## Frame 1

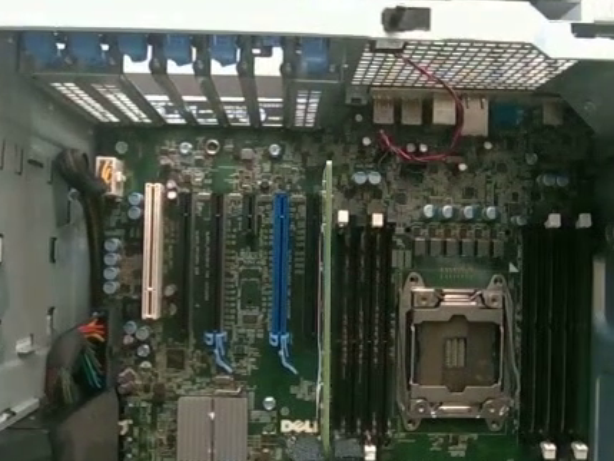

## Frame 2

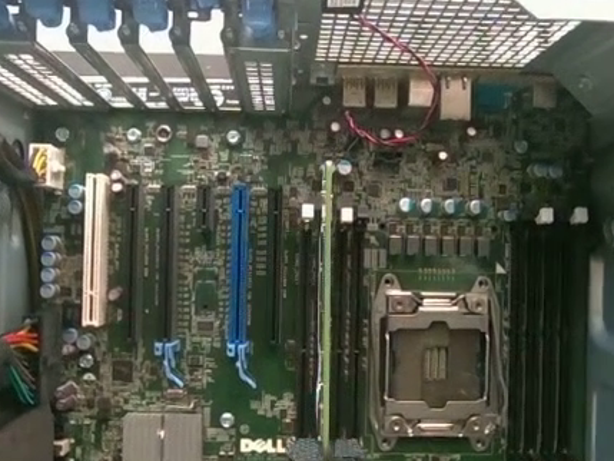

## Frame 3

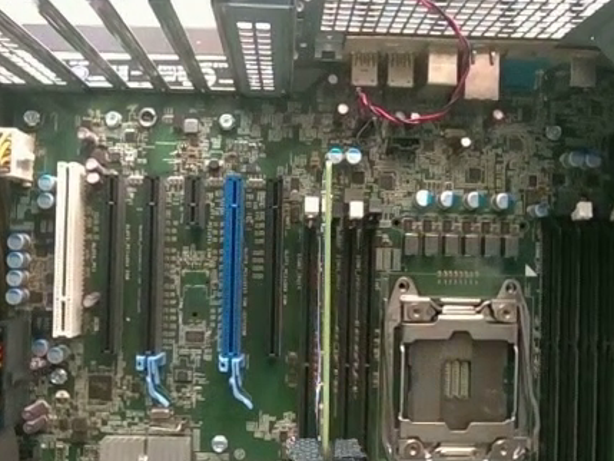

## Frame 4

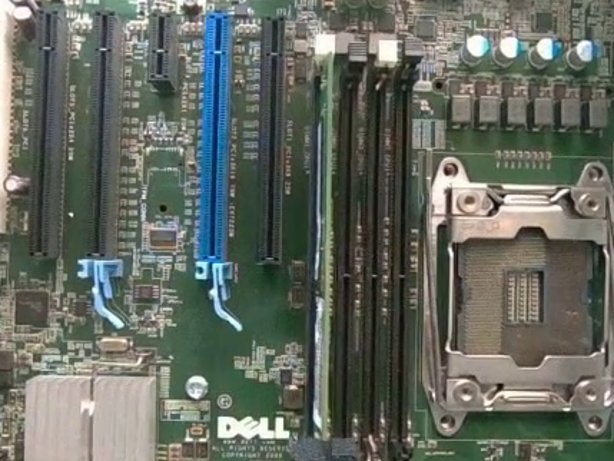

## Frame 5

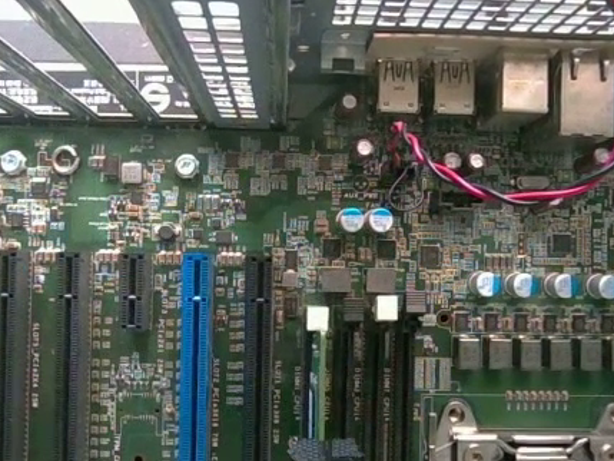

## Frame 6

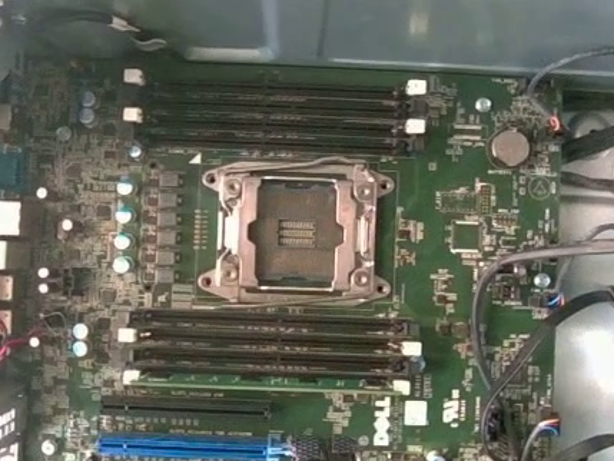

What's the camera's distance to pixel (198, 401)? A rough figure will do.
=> around 30 cm
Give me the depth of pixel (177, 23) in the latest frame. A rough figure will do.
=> around 27 cm
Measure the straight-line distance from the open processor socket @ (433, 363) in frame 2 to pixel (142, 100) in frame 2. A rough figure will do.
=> around 22 cm
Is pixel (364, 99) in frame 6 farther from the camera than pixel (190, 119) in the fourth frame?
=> yes
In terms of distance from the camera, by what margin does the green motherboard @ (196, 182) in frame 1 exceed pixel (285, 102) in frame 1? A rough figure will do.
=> around 7 cm
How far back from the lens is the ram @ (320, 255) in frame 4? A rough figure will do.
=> around 19 cm
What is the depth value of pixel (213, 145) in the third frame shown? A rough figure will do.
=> around 29 cm
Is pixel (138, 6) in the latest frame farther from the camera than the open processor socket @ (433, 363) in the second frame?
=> no
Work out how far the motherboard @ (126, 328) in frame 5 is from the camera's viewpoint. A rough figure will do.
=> around 18 cm
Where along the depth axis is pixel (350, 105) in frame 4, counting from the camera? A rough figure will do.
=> around 21 cm
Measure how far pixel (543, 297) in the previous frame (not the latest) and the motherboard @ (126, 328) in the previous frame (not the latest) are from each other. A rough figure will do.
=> around 14 cm
